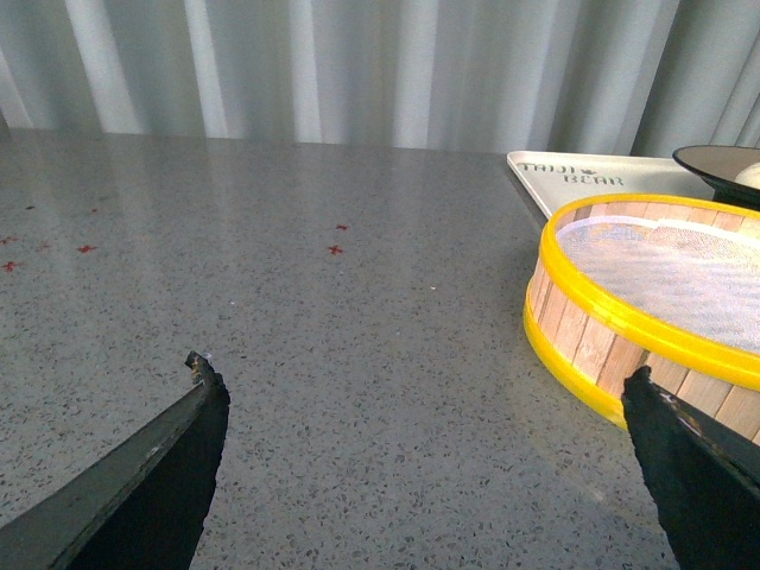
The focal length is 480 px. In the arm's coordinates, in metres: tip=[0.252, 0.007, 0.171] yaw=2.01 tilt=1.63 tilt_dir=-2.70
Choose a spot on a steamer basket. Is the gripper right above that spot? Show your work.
Steamer basket: at (587, 333)
Spot straight below the gripper: below the picture
Offset right in the picture: about 0.103 m
Offset up in the picture: about 0.134 m
Picture right, in the arm's axes = (cos(yaw), sin(yaw)) = (cos(2.01), sin(2.01)) = (-0.425, 0.905)
Picture up, in the arm's axes = (-sin(yaw), cos(yaw)) = (-0.905, -0.425)
Move = offset right * picture right + offset up * picture up = 0.103 * (-0.425, 0.905) + 0.134 * (-0.905, -0.425) = (-0.165, 0.036) m
Goal = tip + move = (0.252, 0.007) + (-0.165, 0.036) = (0.087, 0.043) m
Distance to move = sqrt((-0.165)^2 + 0.036^2) = 0.169 m
Lined up (within 0.02 m)? 0.169 >= 0.02, so no
